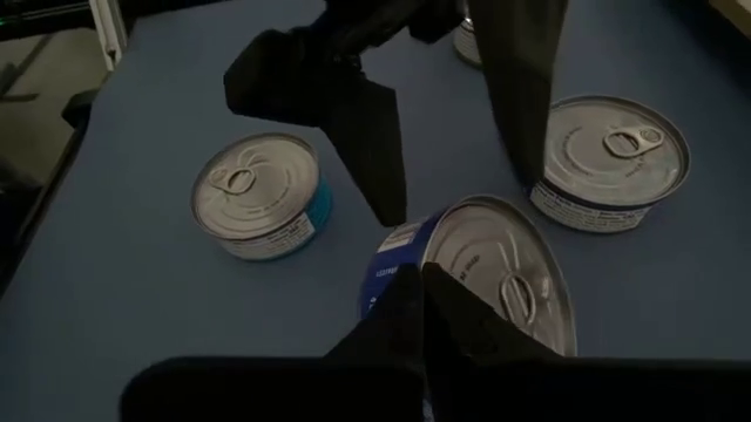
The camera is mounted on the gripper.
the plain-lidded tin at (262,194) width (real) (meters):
0.08
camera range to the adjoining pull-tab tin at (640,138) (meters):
0.22
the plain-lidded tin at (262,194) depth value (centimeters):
24
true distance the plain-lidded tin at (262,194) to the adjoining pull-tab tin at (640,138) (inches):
9
